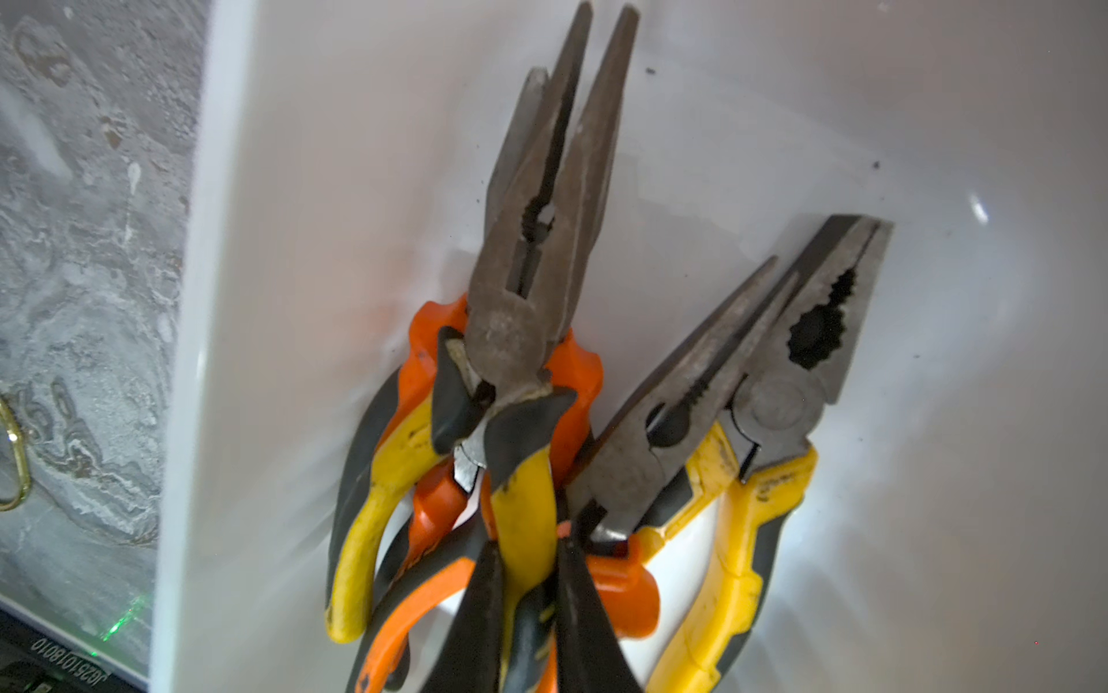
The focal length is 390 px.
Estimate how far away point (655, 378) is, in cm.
9.3
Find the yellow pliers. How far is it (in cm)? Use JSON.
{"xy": [706, 436], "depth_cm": 9.4}
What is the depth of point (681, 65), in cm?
9.1
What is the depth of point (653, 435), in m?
0.09
